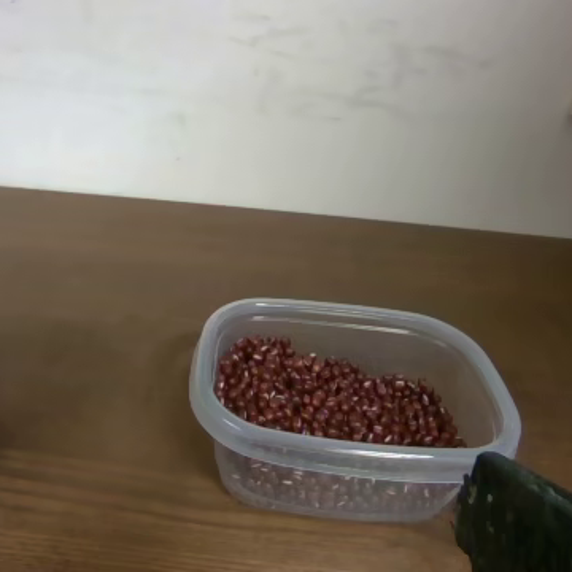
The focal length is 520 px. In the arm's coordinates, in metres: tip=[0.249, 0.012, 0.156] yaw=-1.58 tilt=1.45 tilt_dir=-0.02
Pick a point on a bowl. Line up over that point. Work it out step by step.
Bowl: at (312, 475)
Going straight down, the gripper lands: below the image
Offset right in the image ≈ 0.050 m
Offset up in the image ≈ 0.101 m
Image right, in the arm's axes = (cos(yaw), sin(yaw)) = (cos(-1.58), sin(-1.58)) = (-0.009, -1.000)
Image up, in the arm's axes = (-sin(yaw), cos(yaw)) = (1.000, -0.009)
Move = offset right × image right + offset up × image up = 0.050 × (-0.009, -1.000) + 0.101 × (1.000, -0.009) = (0.101, -0.051) m
New position = tip + move = (0.249, 0.012) + (0.101, -0.051) = (0.350, -0.039) m
Length of the move = √(0.101² + (-0.051)²) = 0.113 m
Lined up to begin with (within 0.02 m)? 0.113 ≥ 0.02, so no
